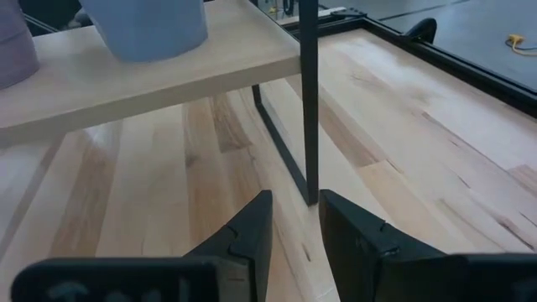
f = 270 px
How far must I translate sideways so my jaws align with the purple mug at [19, 64]? Report lengths in mm.
Left by 179 millimeters.
Moving forward 50 millimeters along where it's aimed, does the hand stay short of the shelf board at [88, 89]?
Yes.
For the shelf board at [88, 89], what's the left/right correction for the gripper? Report lengths in mm.
Left by 121 millimeters.
remaining TCP advance to the purple mug at [19, 64]? Report lengths in mm.
96 millimeters.
